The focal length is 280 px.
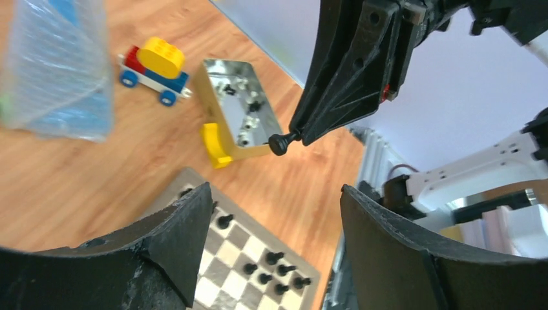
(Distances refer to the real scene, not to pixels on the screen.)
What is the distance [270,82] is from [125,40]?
1.014 ft

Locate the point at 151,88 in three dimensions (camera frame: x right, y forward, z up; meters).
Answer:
(-0.218, 0.477, 0.119)

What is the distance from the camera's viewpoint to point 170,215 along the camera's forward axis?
0.322 feet

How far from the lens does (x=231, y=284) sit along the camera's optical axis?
1.258ft

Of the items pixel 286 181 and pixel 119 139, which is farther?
pixel 286 181

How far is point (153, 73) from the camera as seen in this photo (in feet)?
1.455

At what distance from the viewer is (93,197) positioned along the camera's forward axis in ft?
1.178

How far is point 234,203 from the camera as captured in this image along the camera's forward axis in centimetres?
44.4

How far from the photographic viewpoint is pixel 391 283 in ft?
0.279

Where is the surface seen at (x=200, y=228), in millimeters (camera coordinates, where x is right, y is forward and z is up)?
(-36, 126, -32)

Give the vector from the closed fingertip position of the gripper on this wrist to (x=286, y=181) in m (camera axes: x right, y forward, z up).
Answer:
(0.017, 0.408, -0.031)

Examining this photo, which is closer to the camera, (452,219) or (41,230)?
(41,230)

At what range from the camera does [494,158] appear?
42.0 cm

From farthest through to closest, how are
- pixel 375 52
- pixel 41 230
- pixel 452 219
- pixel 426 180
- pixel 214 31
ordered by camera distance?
pixel 452 219
pixel 214 31
pixel 426 180
pixel 41 230
pixel 375 52

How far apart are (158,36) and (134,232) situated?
1.813ft

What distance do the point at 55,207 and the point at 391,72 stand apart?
40.0cm

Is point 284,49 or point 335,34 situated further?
point 284,49

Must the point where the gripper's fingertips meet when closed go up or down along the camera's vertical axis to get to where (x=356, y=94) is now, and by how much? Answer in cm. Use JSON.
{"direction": "up", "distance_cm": 7.2}

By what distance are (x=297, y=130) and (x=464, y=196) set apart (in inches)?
14.89

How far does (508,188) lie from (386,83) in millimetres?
768

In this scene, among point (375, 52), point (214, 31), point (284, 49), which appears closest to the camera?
point (375, 52)

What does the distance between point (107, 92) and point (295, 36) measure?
0.520 metres

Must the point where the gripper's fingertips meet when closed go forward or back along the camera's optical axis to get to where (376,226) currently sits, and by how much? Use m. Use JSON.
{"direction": "back", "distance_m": 0.052}

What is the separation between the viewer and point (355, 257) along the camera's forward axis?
0.402 feet

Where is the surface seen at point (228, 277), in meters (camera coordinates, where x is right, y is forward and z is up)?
(-0.070, 0.385, -0.166)

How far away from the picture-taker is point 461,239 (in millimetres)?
727

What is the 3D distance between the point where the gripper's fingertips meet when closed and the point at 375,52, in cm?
13.7
